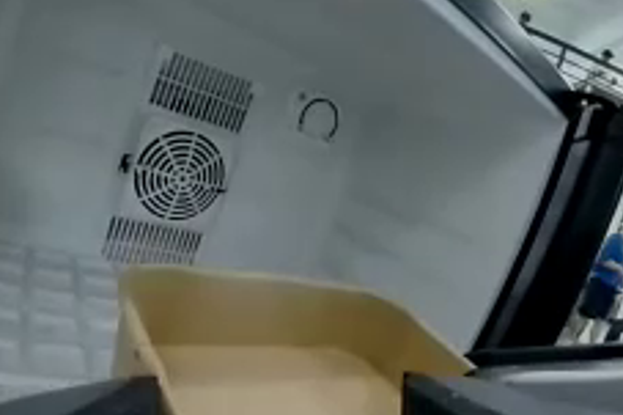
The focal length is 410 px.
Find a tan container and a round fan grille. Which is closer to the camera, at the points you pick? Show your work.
Tan container: at (281, 375), depth ~ 15.1 cm
Round fan grille: at (177, 174), depth ~ 34.5 cm
Compare the depths: 15.1 < 34.5
Closer: tan container
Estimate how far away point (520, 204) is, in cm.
28.1
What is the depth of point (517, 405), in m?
0.071
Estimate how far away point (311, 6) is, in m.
0.234
